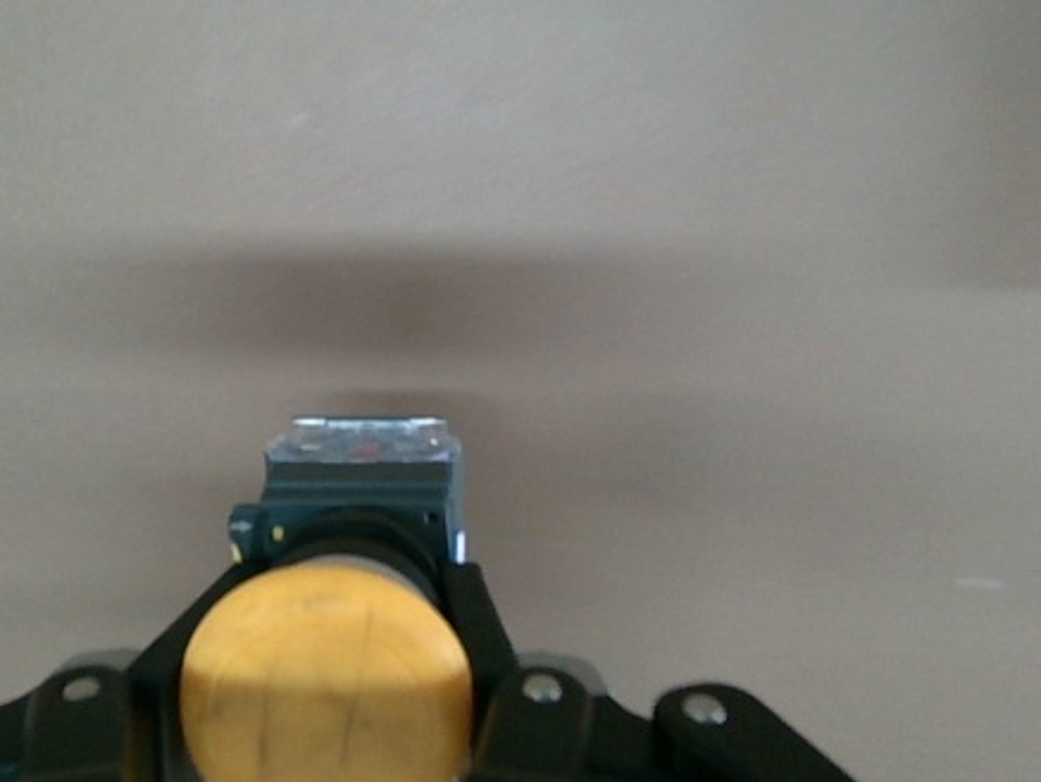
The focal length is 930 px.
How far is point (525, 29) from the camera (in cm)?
24.9
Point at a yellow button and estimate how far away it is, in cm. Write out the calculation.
Position in the image: (325, 687)
Edges: (182, 703), (470, 703)
Apparent span = 470 - 182 = 288 px
Physical span ≈ 3.7 cm
Distance from the camera = focal length · physical span / apparent span = 930 · 3.7 / 288 = 11.9 cm
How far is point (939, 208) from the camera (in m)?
0.254
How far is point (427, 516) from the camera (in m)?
0.156
